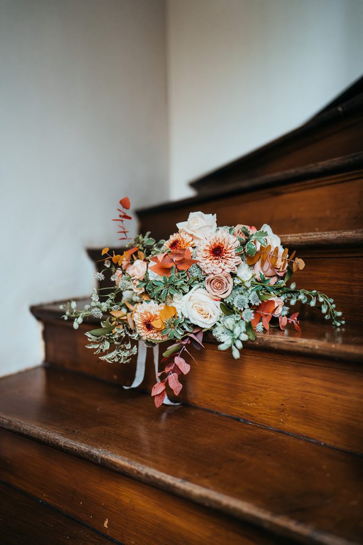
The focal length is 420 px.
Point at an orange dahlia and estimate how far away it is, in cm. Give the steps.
Pixel: (218, 253)
Edges: (205, 272), (231, 234)
Size in the image = √((231 - 205)² + (272 - 234)²) = 46 px
Actual size ≈ 7.9 cm
Distance from the camera = focal length · actual size / size in the image = 420 · 7.9 / 46 = 72.1 cm
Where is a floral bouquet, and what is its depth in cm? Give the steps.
Pixel: (191, 295)
Edges: (65, 317), (302, 267)
Size in the image = √((302 - 65)² + (317 - 267)²) = 242 px
Actual size ≈ 43.0 cm
Distance from the camera = focal length · actual size / size in the image = 420 · 43.0 / 242 = 74.6 cm
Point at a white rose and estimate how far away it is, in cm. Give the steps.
Pixel: (200, 307)
Edges: (186, 294), (216, 322)
Size in the image = √((216 - 186)² + (322 - 294)²) = 41 px
Actual size ≈ 6.9 cm
Distance from the camera = focal length · actual size / size in the image = 420 · 6.9 / 41 = 70.7 cm
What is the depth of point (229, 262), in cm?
72.1
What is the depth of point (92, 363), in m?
0.990
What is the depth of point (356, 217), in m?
0.932
